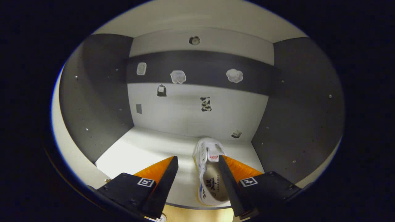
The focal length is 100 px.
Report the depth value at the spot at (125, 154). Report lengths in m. 0.213 m
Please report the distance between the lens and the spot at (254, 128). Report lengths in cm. 30.9 cm
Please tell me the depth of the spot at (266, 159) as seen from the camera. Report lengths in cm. 20.1 cm
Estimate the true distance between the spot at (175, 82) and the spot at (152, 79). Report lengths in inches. 3.2 in
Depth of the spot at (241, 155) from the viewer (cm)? 26.6 cm
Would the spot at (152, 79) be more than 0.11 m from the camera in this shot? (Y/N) Y
